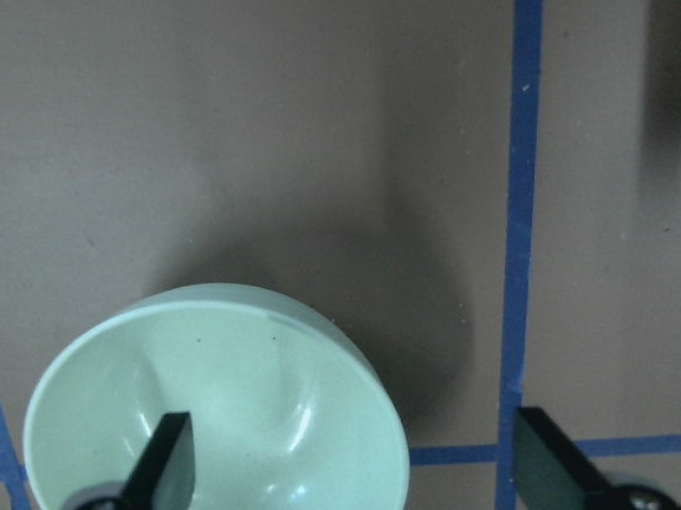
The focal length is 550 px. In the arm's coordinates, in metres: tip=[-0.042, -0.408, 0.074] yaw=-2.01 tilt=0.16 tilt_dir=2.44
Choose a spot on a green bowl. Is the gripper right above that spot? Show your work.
Green bowl: at (297, 424)
Going straight down, the gripper lands at: (344, 315)
Gap right in the image ~ -0.021 m
Gap up in the image ~ -0.047 m
Image right, in the arm's axes = (cos(yaw), sin(yaw)) = (cos(-2.01), sin(-2.01)) = (-0.425, -0.905)
Image up, in the arm's axes = (-sin(yaw), cos(yaw)) = (0.905, -0.425)
Move = gap right * image right + gap up * image up = -0.021 * (-0.425, -0.905) + (-0.047) * (0.905, -0.425) = (-0.034, 0.039) m
Goal = tip + move = (-0.042, -0.408) + (-0.034, 0.039) = (-0.076, -0.369) m
Length of the move = sqrt((-0.034)**2 + 0.039**2) = 0.052 m
Lined up (within 0.02 m)? 0.052 >= 0.02, so no
